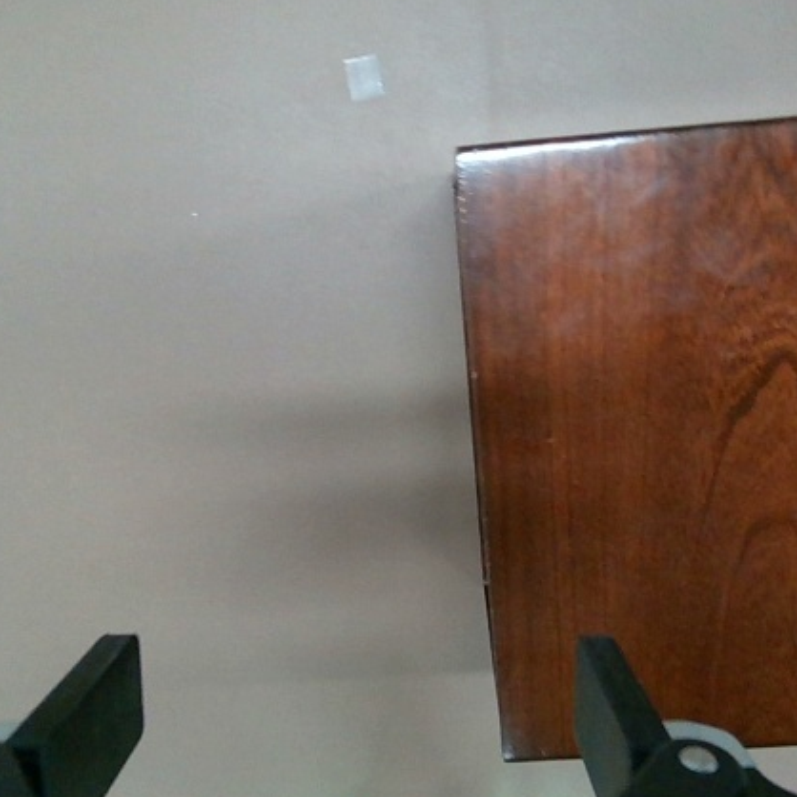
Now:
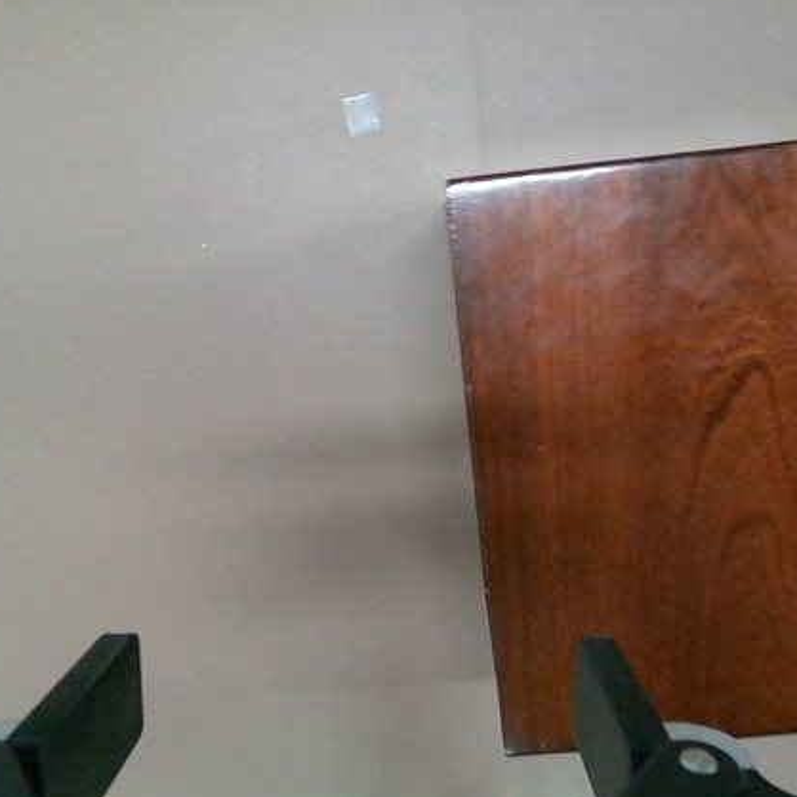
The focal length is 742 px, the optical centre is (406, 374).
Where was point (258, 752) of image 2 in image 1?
[246, 739]
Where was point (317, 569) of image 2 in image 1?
[310, 555]
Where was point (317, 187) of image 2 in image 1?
[316, 155]
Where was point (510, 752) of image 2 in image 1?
[508, 757]
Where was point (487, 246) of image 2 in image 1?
[498, 221]
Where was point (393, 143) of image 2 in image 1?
[398, 109]
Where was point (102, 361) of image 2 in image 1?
[87, 334]
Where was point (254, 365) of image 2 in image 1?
[247, 341]
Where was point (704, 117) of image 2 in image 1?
[730, 88]
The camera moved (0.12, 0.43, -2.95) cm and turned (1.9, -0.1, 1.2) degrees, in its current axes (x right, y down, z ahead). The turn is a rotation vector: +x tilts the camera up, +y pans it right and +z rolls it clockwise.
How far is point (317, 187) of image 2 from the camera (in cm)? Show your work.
Same point in image 1: (316, 155)
Lens distortion: small
Without the rotation = (316, 155) rotated by (-1.9, 0.1, -1.2) degrees = (314, 183)
Disparity in y = 183 − 187 = -4 px, too small to triangulate
Depth ≈ 59.2 cm
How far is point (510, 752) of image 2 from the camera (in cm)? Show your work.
Same point in image 1: (508, 757)
Lens distortion: small
Without the rotation = (508, 757) rotated by (-1.9, 0.1, -1.2) degrees = (520, 787)
Disparity in y = 787 − 752 = 35 px
Pixels from centre = 787 − 374 = 413 px
Depth = (focal length × move down − pixels from centre × move ahead) ÷ disparity = (742 × 0.43 − 413 × (-2.95)) ÷ 35 = (319.06 − (-1218.35)) ÷ 35 = 1537.41 ÷ 35 = 43.9 cm
